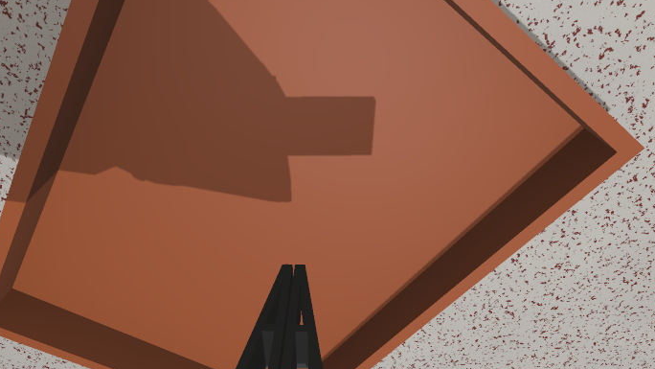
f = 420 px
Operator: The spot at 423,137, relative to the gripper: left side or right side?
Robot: right
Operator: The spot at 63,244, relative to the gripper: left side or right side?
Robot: left
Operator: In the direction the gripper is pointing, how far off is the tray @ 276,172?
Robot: 4.1 centimetres
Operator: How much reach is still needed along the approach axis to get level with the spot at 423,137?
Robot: 4.3 centimetres
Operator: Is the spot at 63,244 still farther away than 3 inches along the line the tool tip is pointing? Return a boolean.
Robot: false
